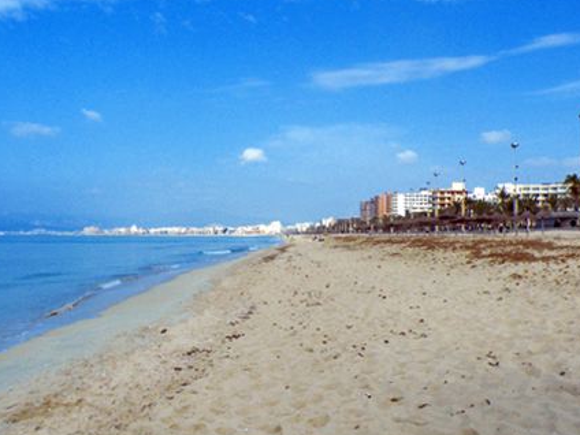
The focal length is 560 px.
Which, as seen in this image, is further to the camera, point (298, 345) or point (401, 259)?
point (401, 259)

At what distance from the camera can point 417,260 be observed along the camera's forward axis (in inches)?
1110

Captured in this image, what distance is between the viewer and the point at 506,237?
4513 centimetres

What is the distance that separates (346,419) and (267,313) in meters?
8.67

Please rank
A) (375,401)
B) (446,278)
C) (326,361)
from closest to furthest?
(375,401) → (326,361) → (446,278)

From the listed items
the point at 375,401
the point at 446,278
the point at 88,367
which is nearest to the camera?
the point at 375,401

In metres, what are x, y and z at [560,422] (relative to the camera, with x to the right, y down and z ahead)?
(2.51, 1.90, 5.13)

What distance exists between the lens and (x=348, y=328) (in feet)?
35.0

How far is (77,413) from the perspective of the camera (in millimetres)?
7535

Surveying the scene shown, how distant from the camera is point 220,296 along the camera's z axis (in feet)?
70.5

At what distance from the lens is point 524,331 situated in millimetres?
8679

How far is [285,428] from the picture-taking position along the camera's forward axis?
585cm

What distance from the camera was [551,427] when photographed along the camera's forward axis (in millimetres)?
5036

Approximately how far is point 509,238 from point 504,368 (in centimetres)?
3678

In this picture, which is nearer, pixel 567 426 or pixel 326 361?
pixel 567 426

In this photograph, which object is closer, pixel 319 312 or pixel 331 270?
pixel 319 312

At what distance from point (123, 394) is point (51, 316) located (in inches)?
491

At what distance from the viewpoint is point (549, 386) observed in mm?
6148

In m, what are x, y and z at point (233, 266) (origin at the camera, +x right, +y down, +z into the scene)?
(-4.28, 3.73, 43.97)

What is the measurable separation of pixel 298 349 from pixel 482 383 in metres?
3.66

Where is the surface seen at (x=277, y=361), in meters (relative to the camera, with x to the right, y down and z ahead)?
(-0.18, 2.21, 8.80)

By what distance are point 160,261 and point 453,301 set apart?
4864cm

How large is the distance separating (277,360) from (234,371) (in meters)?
0.71
